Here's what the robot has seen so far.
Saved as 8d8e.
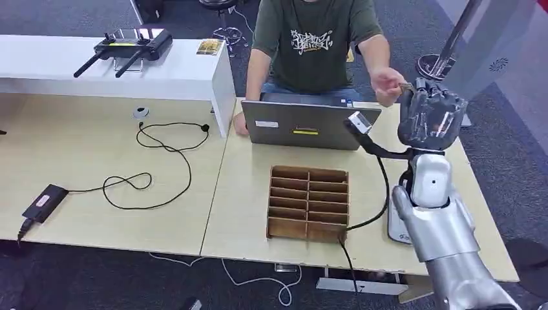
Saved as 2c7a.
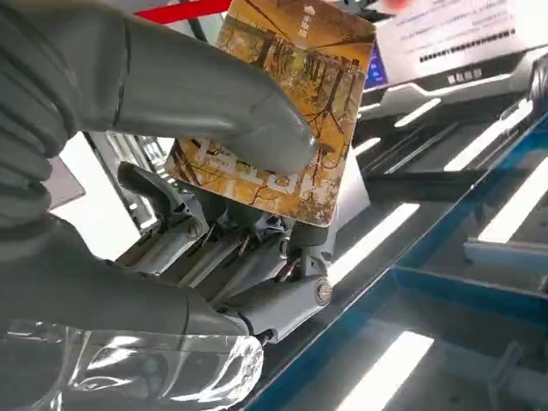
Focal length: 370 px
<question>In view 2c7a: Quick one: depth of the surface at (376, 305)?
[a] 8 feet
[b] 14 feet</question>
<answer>a</answer>
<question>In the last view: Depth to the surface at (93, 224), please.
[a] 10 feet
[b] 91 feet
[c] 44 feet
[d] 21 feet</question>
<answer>a</answer>
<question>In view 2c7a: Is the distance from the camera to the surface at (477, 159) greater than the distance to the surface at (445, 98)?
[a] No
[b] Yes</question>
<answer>a</answer>
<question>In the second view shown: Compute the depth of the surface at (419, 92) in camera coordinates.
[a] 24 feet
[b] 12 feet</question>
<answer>a</answer>
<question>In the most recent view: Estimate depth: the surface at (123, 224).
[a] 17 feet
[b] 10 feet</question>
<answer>b</answer>
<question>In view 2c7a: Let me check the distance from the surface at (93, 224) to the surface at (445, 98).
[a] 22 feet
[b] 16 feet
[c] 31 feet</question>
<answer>a</answer>
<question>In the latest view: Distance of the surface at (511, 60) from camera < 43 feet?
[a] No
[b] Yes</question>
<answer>b</answer>
